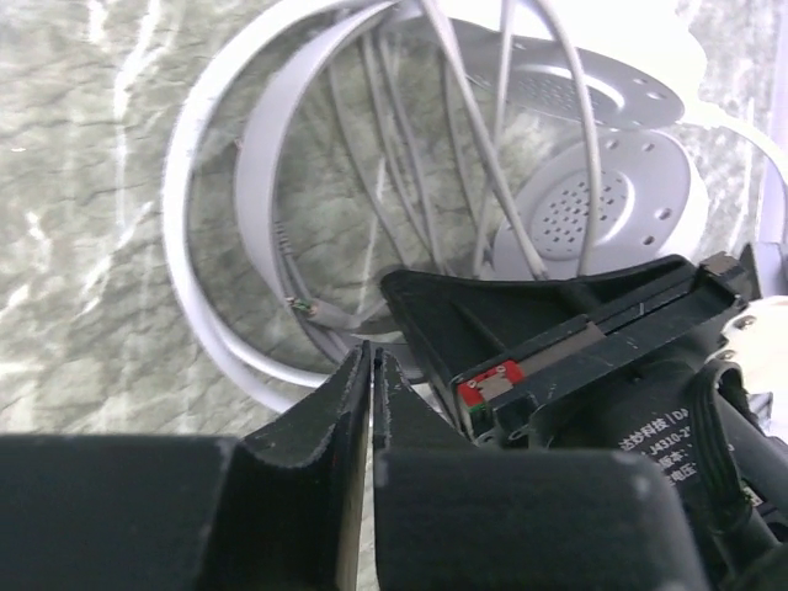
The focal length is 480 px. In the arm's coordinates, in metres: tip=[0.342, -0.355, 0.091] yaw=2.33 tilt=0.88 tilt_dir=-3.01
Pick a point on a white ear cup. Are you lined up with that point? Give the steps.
White ear cup: at (653, 214)
Where the gripper would land, going straight down: (279, 308)
Offset right in the picture ≈ 0.131 m
Offset up in the picture ≈ 0.042 m
Picture right, in the arm's axes = (cos(yaw), sin(yaw)) = (cos(2.33), sin(2.33)) = (-0.688, 0.725)
Picture up, in the arm's axes = (-sin(yaw), cos(yaw)) = (-0.725, -0.688)
Move = offset right × picture right + offset up × picture up = 0.131 × (-0.688, 0.725) + 0.042 × (-0.725, -0.688) = (-0.121, 0.066) m
Goal = tip + move = (0.342, -0.355) + (-0.121, 0.066) = (0.221, -0.289) m
Distance to move = √((-0.121)² + 0.066²) = 0.138 m
Lined up (within 0.02 m)? 0.138 ≥ 0.02, so no
